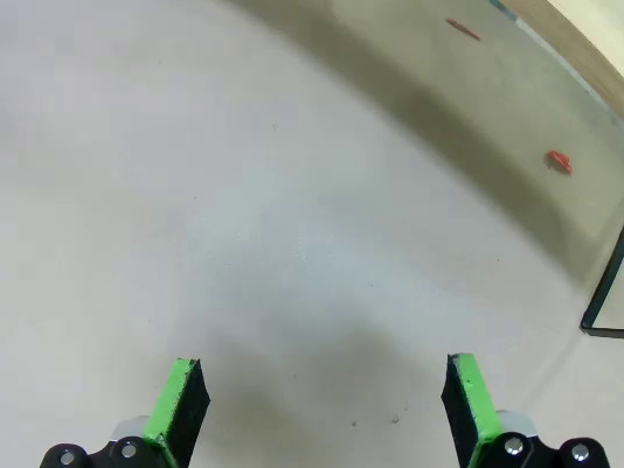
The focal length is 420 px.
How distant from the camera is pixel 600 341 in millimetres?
264

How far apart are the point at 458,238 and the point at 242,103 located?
16.0 cm

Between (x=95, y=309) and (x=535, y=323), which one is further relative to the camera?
(x=535, y=323)

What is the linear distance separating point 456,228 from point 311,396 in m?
0.138

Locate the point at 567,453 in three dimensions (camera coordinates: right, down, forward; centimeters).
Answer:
(5.8, 4.9, 7.3)

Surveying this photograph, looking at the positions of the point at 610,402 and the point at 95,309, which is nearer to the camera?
the point at 95,309

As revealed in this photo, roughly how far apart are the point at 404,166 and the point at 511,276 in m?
0.103

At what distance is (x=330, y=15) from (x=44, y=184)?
221 mm

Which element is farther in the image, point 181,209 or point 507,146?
point 507,146

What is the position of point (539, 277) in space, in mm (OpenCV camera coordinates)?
(158, 29, 263)

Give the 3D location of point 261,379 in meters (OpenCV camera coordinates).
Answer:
(-0.030, 0.084, 0.232)

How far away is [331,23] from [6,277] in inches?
10.79

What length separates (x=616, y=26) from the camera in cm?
10.8

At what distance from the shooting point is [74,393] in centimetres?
21.6

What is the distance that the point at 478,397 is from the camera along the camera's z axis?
0.333ft

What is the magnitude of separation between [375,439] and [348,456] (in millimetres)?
20

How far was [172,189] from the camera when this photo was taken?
24.0cm

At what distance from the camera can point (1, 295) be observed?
0.713 ft

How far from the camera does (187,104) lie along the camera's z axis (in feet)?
0.813

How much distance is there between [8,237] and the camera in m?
0.223

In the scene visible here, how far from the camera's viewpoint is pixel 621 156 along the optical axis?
0.947 ft
